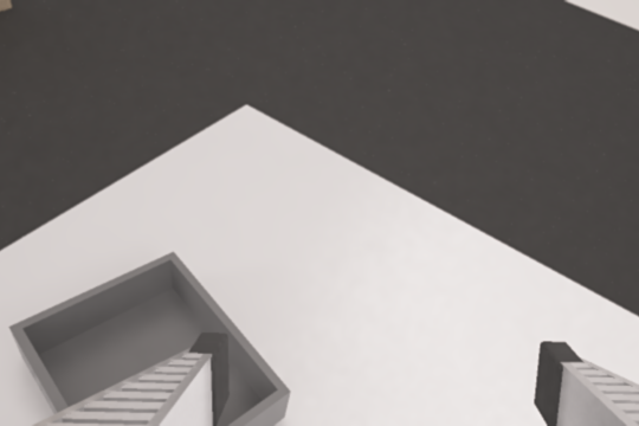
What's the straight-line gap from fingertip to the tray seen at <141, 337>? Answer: 35.9cm
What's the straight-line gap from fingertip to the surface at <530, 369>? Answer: 40.5cm
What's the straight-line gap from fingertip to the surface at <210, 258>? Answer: 40.7cm
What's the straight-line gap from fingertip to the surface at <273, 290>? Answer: 37.6cm
